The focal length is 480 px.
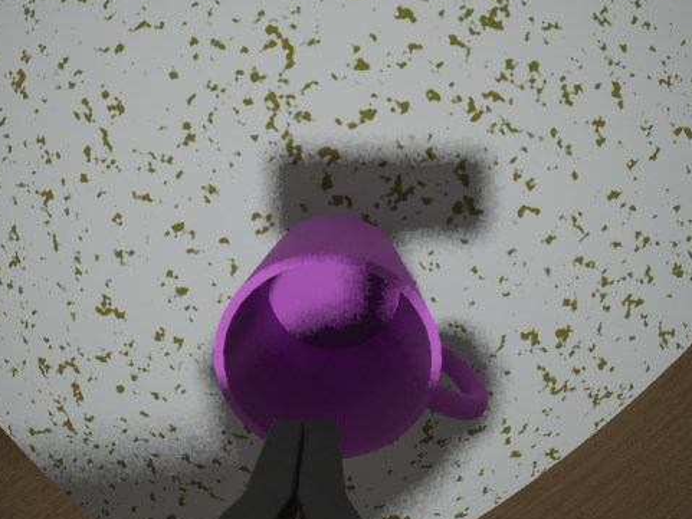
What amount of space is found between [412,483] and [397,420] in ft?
0.443

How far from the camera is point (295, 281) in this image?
0.749ft

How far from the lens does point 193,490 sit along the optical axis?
0.855 ft

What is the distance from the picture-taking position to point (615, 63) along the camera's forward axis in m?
0.209

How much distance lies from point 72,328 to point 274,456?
205mm

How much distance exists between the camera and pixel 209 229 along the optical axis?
227 mm

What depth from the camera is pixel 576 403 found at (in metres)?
0.248

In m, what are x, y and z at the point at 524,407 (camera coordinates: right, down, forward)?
(0.101, 0.083, 0.248)

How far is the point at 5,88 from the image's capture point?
210 millimetres

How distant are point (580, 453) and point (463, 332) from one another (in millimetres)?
1418

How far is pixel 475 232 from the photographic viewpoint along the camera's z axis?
227 mm

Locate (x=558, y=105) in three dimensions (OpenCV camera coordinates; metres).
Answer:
(0.107, -0.076, 0.214)

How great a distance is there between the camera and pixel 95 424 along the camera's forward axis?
25.2 cm

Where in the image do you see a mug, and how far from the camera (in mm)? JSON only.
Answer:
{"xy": [338, 340], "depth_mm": 235}
